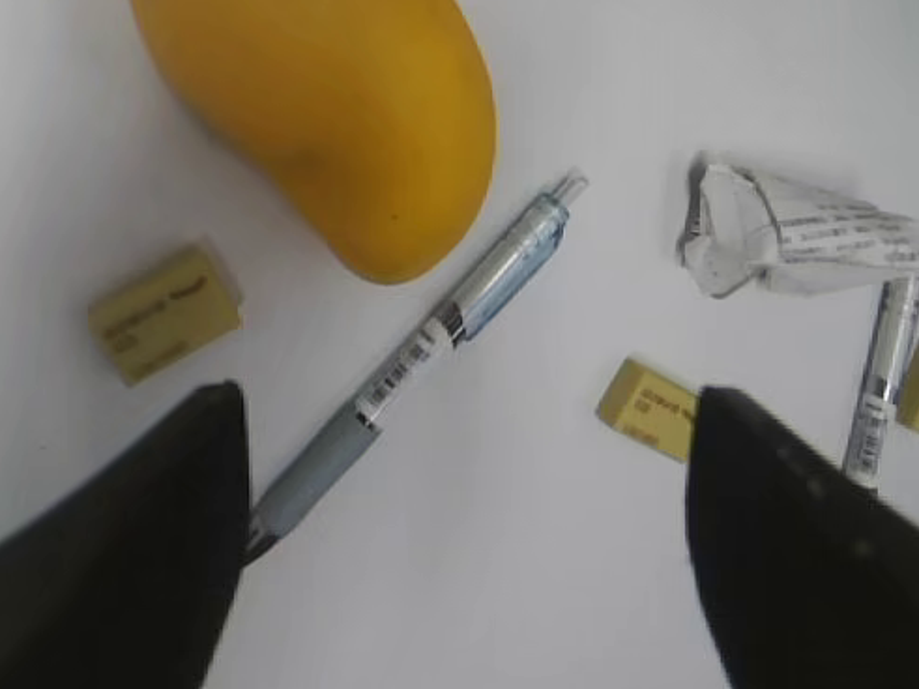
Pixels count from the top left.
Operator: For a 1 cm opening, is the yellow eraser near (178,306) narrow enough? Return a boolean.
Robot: False
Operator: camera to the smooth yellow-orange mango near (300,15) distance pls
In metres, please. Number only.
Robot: 0.194
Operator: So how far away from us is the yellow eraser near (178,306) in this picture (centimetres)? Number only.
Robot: 23.6
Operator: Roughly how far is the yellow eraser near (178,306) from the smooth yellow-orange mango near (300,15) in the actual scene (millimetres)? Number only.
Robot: 87
